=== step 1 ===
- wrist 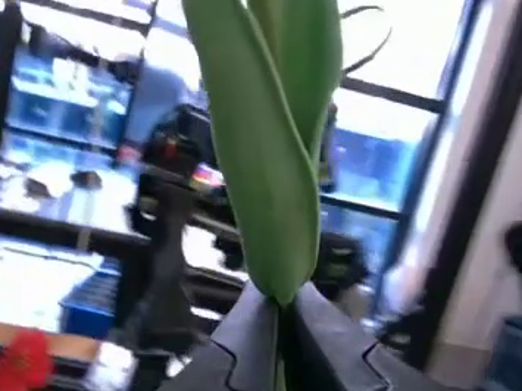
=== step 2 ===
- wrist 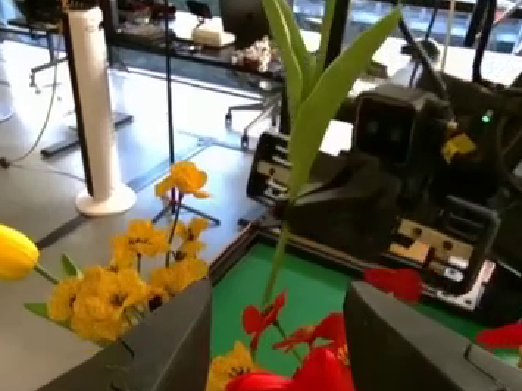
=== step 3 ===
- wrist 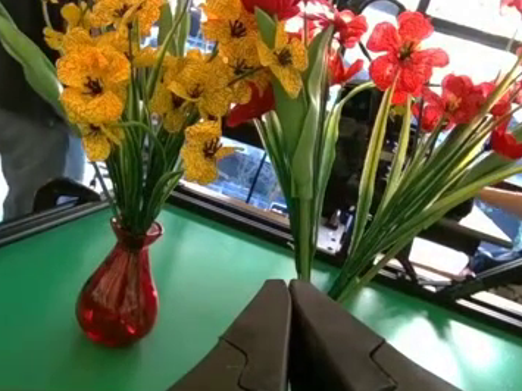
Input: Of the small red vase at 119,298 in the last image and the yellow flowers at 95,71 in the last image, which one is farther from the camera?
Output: the small red vase
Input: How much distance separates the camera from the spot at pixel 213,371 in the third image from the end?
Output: roughly 0.063 meters
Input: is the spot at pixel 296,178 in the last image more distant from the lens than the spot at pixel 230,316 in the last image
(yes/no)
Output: no
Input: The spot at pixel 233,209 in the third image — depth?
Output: roughly 0.802 meters
